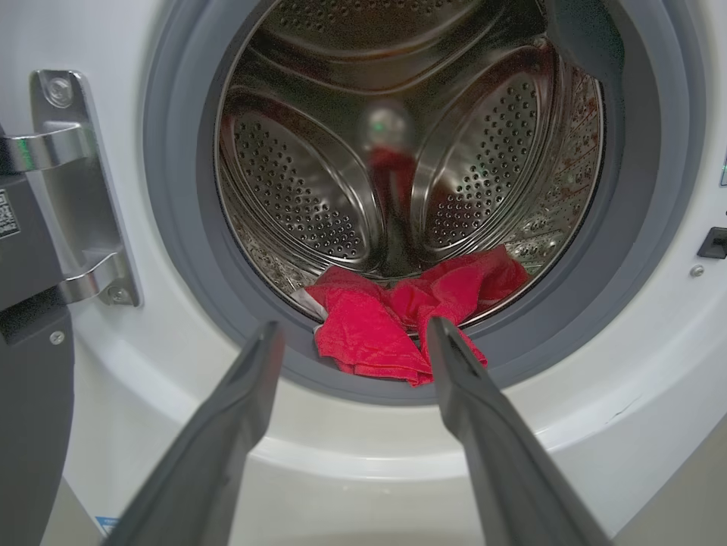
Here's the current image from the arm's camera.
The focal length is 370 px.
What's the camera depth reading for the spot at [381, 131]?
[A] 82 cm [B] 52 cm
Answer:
B
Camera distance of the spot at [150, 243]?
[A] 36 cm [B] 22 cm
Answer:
B
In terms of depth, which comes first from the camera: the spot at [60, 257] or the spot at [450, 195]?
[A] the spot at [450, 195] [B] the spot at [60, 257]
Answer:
B
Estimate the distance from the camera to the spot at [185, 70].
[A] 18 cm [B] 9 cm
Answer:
A
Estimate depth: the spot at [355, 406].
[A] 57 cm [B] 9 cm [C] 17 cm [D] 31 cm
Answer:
D
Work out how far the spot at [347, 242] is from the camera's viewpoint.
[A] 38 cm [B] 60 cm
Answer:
B
